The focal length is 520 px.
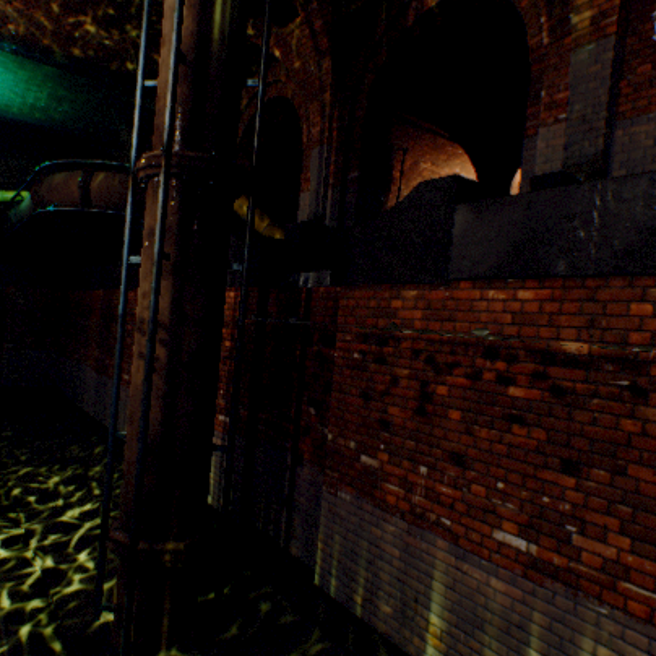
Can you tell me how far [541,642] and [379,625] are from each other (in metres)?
1.79

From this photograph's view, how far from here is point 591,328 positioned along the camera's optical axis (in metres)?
3.97

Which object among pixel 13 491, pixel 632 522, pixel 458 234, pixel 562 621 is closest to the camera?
pixel 632 522

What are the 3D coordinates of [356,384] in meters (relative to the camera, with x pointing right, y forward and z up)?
(0.29, 5.84, -0.63)

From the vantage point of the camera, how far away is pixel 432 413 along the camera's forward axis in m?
5.01

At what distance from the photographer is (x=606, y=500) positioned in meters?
3.81

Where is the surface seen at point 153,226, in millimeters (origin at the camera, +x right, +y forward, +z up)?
(-1976, 5682, 1140)

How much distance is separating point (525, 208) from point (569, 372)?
135cm

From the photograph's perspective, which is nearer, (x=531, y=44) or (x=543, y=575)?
(x=543, y=575)

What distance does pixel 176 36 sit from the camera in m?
5.31

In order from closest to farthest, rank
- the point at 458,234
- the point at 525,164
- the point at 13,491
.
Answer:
the point at 458,234 < the point at 525,164 < the point at 13,491

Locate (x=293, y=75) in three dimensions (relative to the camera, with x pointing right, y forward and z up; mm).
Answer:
(-735, 10338, 5009)

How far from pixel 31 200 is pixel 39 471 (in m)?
6.87

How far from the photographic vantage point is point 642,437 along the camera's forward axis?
368 cm

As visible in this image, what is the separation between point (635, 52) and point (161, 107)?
5.27 metres

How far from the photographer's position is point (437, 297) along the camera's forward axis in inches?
199

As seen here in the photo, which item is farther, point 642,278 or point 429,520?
point 429,520

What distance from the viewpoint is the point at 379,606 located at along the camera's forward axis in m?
5.34

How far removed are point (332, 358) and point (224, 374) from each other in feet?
8.03

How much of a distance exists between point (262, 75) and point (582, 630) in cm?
607

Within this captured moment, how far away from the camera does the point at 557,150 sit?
6.58 m

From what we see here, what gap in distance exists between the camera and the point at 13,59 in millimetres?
12155
